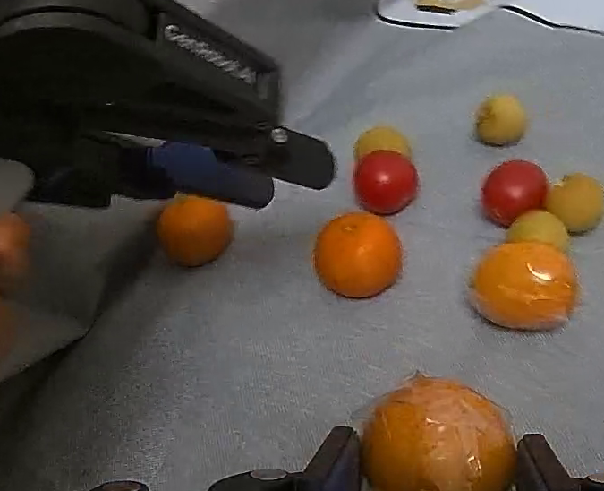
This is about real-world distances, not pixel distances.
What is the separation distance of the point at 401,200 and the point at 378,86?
0.118 m

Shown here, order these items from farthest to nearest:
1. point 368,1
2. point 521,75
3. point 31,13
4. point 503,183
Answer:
point 368,1, point 521,75, point 503,183, point 31,13

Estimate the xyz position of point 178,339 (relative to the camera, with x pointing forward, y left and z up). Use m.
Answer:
(0.317, 0.060, -0.044)

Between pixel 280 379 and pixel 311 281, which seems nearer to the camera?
pixel 280 379

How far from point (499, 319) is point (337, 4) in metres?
0.290

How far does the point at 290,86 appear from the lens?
445 mm

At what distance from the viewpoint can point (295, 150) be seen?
9.06 inches

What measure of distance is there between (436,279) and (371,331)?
38mm

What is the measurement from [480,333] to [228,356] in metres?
0.111

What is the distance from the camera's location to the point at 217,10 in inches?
14.12

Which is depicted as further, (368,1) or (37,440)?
(368,1)

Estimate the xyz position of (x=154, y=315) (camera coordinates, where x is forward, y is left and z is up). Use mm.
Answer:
(336, 76, -34)

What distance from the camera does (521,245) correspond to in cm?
25.3

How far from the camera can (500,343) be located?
0.837 feet

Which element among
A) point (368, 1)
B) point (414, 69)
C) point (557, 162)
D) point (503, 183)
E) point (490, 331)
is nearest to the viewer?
point (490, 331)

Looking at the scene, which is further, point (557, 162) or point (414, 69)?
point (414, 69)

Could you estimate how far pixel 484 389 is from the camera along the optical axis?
0.790 feet

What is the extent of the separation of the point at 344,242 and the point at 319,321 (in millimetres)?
37

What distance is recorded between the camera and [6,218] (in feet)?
0.533

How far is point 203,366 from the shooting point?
0.297 m

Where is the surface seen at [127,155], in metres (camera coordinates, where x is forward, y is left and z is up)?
(0.243, 0.065, 0.033)

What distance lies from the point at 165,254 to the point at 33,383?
0.102 metres

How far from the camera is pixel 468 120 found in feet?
1.215
